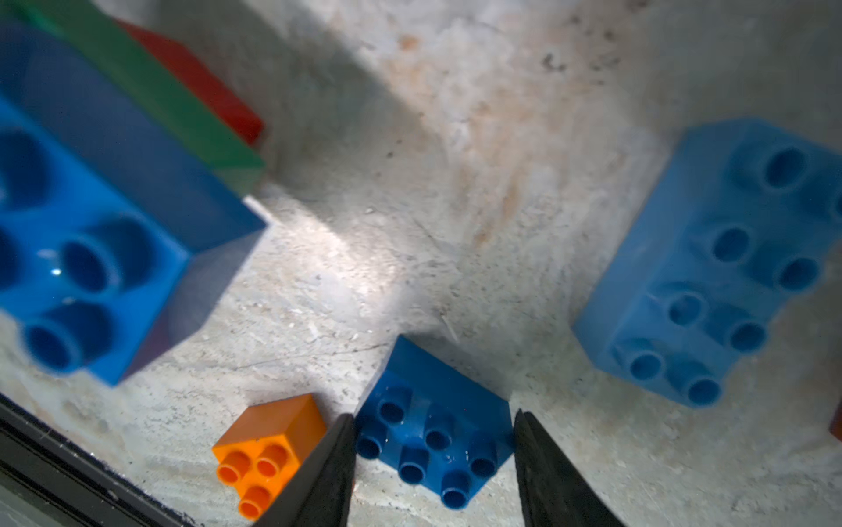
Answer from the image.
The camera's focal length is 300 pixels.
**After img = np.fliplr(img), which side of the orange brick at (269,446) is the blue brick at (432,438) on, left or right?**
Left

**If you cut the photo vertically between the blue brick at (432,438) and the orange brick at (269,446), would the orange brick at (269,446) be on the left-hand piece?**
Yes

